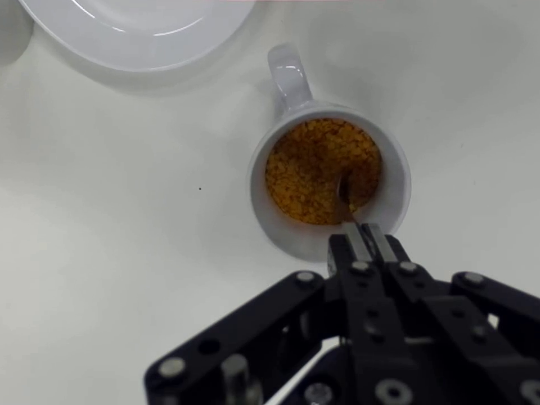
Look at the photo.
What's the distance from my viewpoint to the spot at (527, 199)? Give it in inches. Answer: 11.7
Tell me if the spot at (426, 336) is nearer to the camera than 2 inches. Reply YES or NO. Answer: NO.
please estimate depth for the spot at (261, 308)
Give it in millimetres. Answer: 105
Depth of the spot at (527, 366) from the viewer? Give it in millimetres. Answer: 75
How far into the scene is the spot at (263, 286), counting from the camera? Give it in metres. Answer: 0.341
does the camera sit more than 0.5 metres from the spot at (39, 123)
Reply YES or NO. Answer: NO.
